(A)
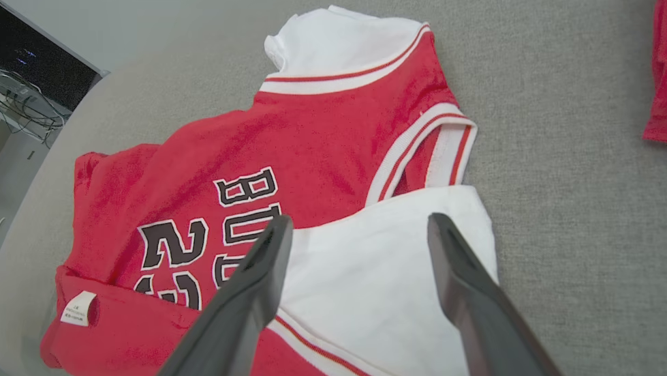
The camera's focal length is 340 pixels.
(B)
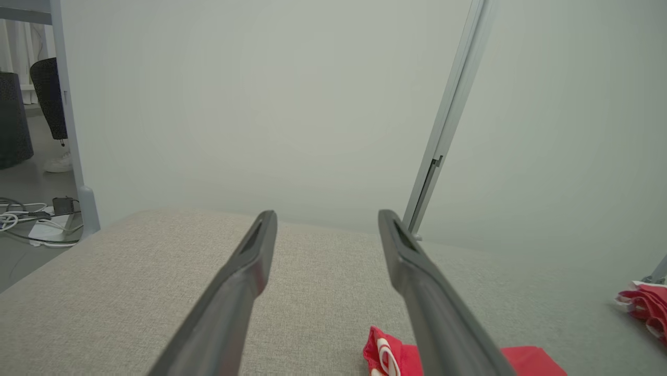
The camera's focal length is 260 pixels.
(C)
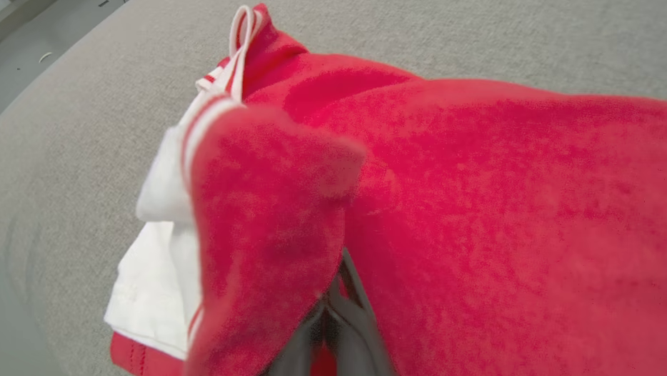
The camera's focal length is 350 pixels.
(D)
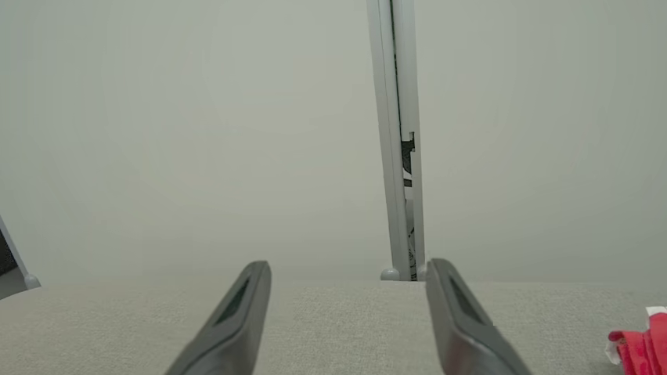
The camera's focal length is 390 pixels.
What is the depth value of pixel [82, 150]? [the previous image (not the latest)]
25.6 centimeters

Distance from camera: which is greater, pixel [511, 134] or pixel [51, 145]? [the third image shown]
pixel [51, 145]

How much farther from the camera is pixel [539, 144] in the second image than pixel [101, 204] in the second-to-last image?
52.0 centimeters

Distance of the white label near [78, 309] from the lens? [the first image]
29.9 centimeters

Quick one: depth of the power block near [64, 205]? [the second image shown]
97.4 centimeters

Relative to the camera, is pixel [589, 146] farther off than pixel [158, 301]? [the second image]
yes

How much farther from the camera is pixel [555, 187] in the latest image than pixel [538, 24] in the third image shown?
46.1 centimeters

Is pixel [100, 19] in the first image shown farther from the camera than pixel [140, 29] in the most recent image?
yes

